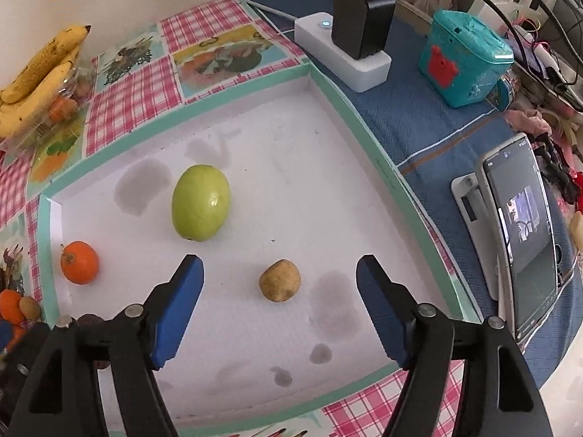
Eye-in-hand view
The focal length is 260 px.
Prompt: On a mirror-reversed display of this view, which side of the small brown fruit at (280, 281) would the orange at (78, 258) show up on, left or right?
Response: right

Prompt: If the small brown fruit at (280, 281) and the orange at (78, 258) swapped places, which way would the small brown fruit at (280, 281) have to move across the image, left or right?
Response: left

